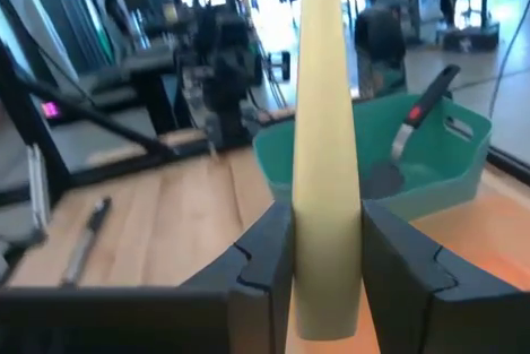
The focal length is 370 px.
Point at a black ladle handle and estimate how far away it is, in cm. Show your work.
Pixel: (436, 89)
Opposite edges: (408, 125), (456, 66)
Size in the image = sqrt((456 - 408)^2 + (125 - 66)^2) = 76 px
Actual size: about 11.0 cm
Depth = focal length * actual size / size in the image = 370 * 11.0 / 76 = 53.6 cm
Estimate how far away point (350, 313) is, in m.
0.10
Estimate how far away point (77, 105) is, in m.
0.71
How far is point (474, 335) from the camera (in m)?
0.05
